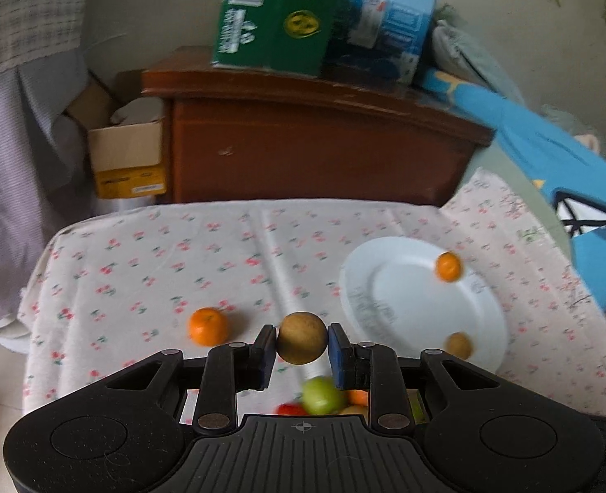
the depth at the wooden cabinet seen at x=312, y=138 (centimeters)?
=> 35.9
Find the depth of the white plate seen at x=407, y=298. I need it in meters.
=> 0.314
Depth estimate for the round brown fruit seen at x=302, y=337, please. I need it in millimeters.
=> 135
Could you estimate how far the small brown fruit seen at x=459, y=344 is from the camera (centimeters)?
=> 24.7
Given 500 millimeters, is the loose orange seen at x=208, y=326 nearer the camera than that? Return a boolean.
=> True
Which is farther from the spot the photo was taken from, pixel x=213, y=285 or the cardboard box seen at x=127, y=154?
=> cardboard box seen at x=127, y=154
